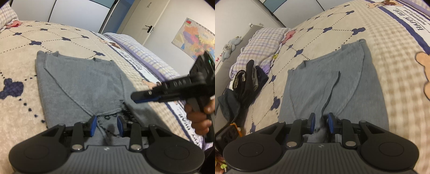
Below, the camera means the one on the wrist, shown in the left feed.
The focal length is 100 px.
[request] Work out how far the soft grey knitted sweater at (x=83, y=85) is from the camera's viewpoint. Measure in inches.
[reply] That's 8.1in.
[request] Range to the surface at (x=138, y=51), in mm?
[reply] Maybe 788mm.
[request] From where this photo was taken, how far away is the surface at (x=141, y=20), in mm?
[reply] Approximately 1655mm.
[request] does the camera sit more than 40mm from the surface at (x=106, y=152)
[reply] yes
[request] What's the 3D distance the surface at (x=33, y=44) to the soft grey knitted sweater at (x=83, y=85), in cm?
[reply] Roughly 30.8cm in a straight line.
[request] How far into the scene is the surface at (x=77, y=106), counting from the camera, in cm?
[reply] The depth is 16.3cm.
